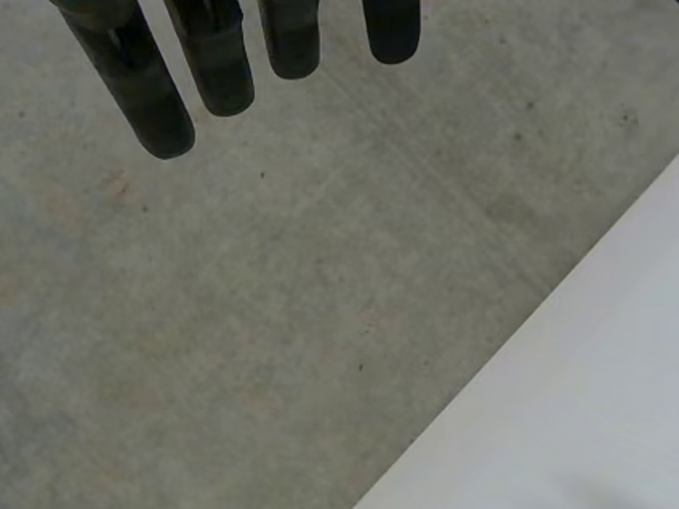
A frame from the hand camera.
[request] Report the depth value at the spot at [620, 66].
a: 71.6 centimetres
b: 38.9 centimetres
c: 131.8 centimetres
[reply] a
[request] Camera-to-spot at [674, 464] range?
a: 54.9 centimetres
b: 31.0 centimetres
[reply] b
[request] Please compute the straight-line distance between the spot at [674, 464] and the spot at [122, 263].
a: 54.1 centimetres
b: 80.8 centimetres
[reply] a
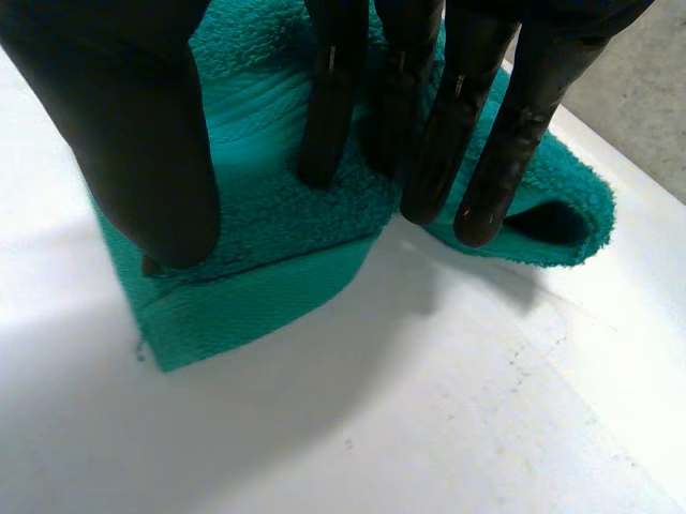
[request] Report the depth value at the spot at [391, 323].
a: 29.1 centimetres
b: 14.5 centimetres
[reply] b
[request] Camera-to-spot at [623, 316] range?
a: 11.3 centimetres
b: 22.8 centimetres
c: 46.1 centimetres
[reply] b
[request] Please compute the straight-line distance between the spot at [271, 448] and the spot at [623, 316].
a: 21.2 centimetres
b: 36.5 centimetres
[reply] a
